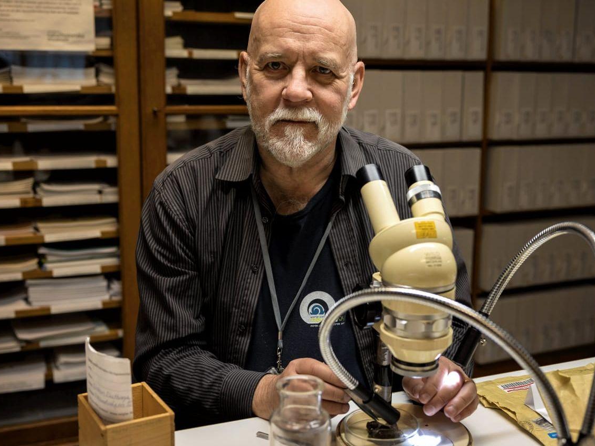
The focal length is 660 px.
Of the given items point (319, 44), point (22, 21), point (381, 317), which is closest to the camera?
point (381, 317)

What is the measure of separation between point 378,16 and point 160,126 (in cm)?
107

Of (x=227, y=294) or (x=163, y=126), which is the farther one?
(x=163, y=126)

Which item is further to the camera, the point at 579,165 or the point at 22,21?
the point at 579,165

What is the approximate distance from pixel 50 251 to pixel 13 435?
0.73 m

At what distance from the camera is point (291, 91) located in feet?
4.66

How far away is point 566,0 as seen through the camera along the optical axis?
314cm

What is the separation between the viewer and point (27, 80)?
8.11ft

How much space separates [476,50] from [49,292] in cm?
214

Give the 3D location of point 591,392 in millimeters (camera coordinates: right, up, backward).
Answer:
(357, -206, -798)

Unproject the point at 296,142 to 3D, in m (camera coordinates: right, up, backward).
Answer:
(0.00, 0.18, -1.46)

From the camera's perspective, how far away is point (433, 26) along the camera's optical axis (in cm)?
295

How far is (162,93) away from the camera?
2.55 meters

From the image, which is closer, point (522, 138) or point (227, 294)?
point (227, 294)

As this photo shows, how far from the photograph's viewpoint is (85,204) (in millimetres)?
2702

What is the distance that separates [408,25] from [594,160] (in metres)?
1.25

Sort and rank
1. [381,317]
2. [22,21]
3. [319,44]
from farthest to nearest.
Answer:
[22,21]
[319,44]
[381,317]

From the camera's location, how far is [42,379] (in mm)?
2609

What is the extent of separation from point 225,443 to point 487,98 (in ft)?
8.20

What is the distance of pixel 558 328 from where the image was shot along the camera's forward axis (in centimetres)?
340

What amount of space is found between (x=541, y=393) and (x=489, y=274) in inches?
98.5

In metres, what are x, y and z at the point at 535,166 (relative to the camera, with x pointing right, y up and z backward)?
(1.17, 0.28, -3.24)

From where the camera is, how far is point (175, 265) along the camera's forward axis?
1458 millimetres
